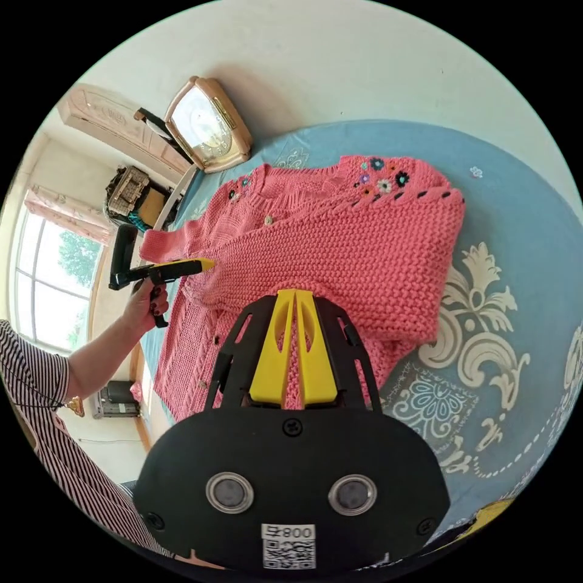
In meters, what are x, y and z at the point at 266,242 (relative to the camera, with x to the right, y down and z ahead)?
(-0.037, -0.073, 0.222)

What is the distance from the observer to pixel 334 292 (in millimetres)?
165

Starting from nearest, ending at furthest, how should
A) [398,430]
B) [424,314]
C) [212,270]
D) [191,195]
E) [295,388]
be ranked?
[398,430] → [424,314] → [295,388] → [212,270] → [191,195]

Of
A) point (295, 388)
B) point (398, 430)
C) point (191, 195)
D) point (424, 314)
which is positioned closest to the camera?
point (398, 430)

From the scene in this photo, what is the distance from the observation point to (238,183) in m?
0.331

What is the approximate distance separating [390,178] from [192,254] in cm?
39.1

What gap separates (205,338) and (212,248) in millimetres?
166

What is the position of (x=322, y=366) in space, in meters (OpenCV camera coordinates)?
(0.013, 0.031, 0.070)

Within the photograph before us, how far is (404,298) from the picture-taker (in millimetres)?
123

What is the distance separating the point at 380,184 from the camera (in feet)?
0.545

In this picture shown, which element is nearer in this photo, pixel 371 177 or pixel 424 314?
pixel 424 314

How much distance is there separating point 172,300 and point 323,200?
0.469 m

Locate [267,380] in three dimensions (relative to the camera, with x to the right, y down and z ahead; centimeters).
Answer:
(-1.1, 3.4, 6.4)

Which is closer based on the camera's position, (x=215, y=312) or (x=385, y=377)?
(x=385, y=377)

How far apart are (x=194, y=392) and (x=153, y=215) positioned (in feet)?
6.325

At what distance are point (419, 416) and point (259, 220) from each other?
33.7cm

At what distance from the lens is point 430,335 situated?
0.106 metres

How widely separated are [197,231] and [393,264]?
0.419 m

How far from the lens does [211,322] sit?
0.272 meters

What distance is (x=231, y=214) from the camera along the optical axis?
308 millimetres

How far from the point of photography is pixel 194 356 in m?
0.290

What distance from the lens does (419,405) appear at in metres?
0.117

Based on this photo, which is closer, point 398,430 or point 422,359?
point 398,430
